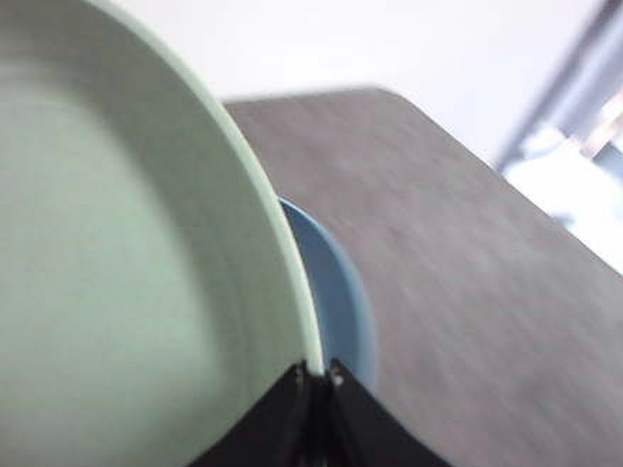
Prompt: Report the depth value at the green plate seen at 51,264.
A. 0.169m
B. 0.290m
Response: A

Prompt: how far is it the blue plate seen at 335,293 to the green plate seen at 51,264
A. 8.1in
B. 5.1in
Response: A

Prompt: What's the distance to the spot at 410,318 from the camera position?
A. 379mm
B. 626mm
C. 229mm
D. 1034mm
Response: B

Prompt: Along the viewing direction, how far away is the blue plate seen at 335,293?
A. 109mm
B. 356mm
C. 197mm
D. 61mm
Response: B

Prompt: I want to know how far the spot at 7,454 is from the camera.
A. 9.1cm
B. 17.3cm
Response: B

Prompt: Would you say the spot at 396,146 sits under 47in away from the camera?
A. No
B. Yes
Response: B

